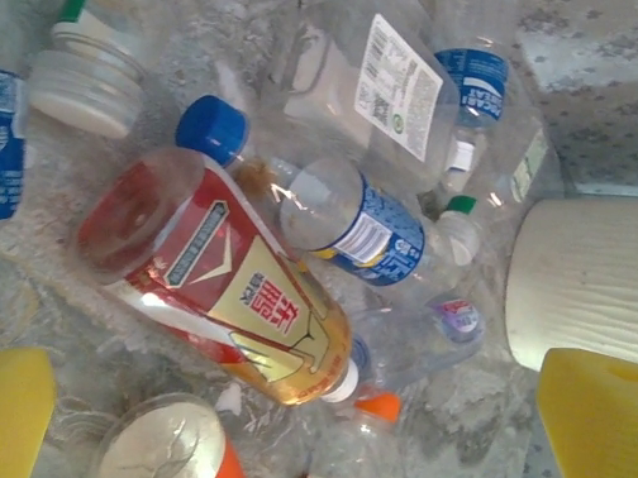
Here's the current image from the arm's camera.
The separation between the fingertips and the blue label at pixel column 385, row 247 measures 21 cm.
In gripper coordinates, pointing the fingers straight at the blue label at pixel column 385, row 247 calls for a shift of 5 cm to the right and 8 cm down.
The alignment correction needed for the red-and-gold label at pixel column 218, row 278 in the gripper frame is 3 cm to the left and 4 cm down.
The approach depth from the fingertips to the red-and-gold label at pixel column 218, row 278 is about 9 cm.
